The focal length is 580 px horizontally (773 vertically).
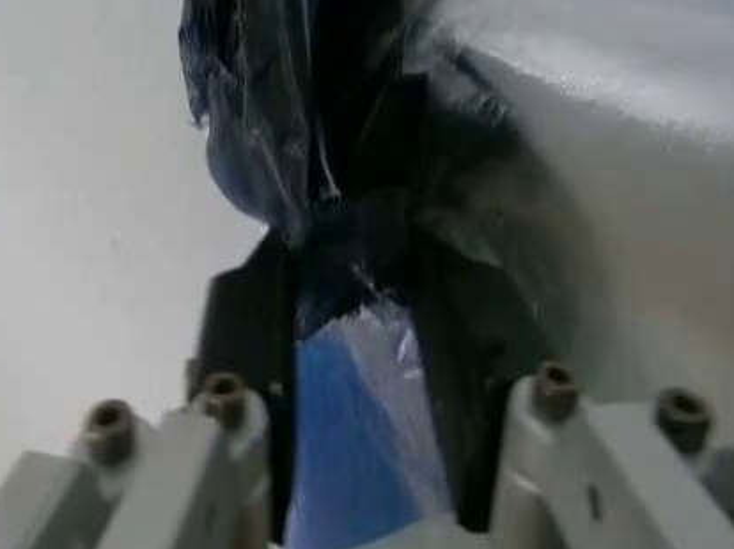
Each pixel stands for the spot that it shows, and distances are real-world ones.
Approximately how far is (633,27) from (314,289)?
81 millimetres

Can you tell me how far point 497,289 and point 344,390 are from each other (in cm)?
6.2

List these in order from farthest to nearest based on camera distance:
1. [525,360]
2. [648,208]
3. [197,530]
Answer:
[648,208], [525,360], [197,530]

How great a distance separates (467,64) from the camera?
142 mm

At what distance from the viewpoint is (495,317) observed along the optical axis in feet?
0.356

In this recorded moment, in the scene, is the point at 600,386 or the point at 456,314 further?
the point at 600,386

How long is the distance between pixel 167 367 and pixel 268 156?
4.98 inches

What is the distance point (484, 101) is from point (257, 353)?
74 mm

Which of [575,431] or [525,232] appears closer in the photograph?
[575,431]

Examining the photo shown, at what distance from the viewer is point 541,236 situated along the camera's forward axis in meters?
0.148

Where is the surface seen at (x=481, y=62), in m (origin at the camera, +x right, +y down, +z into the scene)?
(0.026, -0.038, 0.141)

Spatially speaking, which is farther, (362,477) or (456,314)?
(362,477)

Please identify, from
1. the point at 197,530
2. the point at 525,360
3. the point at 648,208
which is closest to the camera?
the point at 197,530

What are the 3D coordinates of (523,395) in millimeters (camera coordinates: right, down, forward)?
(24, 14, 94)

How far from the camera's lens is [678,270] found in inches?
5.50

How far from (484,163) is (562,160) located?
1.7 cm

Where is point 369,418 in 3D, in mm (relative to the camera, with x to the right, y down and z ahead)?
(0, 31, 166)

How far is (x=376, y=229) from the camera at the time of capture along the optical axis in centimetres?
12.5

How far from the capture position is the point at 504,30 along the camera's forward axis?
14.0cm

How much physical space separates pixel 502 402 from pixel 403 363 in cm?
6.1

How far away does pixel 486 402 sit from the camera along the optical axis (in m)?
0.097

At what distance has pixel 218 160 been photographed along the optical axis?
0.129 m

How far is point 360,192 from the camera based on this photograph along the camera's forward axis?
12.4 cm
